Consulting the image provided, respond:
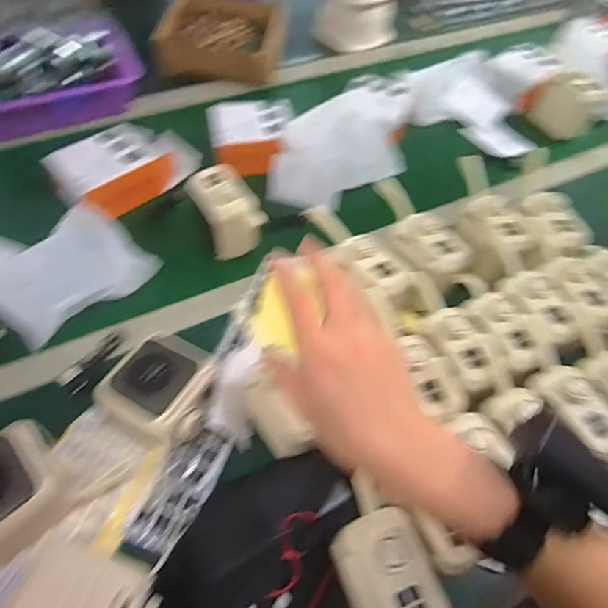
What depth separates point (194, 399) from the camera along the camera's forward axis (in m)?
0.433

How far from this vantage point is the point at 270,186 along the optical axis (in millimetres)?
665

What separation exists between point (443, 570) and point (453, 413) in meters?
0.125

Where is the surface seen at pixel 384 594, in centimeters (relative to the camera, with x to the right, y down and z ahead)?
(5.7, 20.7, 32.3)

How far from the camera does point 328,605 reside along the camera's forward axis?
1.165 feet

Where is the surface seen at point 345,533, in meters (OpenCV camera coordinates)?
(0.032, 0.177, 0.351)

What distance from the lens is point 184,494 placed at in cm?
42.6

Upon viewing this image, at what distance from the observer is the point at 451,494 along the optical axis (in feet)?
0.832

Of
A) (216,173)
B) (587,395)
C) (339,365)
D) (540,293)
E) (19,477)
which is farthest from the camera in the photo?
(216,173)

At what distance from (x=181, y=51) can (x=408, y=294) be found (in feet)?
2.092

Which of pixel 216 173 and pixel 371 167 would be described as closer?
pixel 216 173

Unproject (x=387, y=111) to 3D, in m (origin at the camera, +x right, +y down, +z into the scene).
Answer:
(0.135, -0.311, 0.735)

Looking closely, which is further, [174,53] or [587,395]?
[174,53]

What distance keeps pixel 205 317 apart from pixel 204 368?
0.431 ft

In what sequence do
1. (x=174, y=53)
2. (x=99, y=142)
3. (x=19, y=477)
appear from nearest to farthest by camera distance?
(x=19, y=477) < (x=99, y=142) < (x=174, y=53)

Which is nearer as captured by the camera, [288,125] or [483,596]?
[483,596]

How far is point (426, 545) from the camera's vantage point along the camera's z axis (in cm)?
34.4

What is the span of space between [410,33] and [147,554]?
107.5cm

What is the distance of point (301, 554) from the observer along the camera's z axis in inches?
14.34

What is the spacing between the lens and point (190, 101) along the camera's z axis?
0.831m

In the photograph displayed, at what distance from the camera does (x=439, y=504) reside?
256 millimetres

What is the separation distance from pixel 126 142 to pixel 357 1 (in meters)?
0.590

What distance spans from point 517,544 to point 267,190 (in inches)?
21.26
